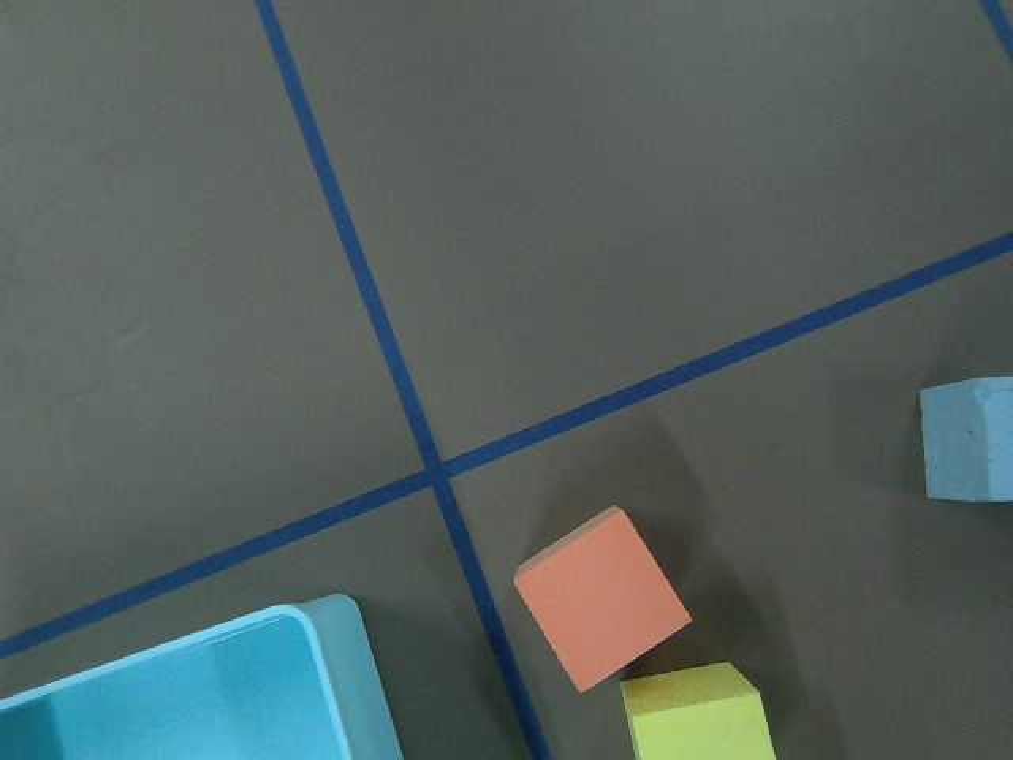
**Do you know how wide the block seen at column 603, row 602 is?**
I'd estimate 6.3 centimeters.

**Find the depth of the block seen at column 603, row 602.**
Around 35.1 centimeters.

